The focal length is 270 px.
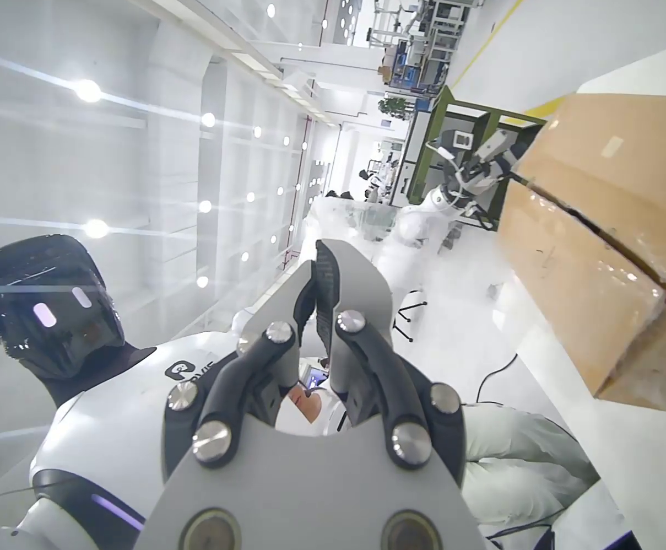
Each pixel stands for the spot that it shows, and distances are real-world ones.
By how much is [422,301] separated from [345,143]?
486.3cm

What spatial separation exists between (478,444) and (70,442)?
0.99m

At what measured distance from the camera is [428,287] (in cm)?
330.7

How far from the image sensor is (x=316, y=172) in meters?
6.97

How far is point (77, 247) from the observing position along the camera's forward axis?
38.7 centimetres

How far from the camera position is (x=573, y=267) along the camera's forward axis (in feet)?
0.87

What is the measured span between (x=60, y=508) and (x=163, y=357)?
0.589 feet

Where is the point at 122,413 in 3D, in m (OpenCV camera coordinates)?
(-0.237, 0.156, 0.280)

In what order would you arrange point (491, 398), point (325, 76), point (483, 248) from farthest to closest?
point (325, 76), point (483, 248), point (491, 398)

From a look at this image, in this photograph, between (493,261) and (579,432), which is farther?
(493,261)

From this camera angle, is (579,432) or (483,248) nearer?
(579,432)

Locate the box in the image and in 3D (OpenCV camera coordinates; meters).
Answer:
(593, 211), at (0.260, -0.062, 0.245)

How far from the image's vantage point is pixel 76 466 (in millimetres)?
239

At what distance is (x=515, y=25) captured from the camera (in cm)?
220.8

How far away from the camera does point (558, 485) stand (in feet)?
2.18

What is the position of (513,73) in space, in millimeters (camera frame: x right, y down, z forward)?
(1637, -1817, 2147)

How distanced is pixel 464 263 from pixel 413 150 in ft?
3.88

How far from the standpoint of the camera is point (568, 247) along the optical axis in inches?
10.87
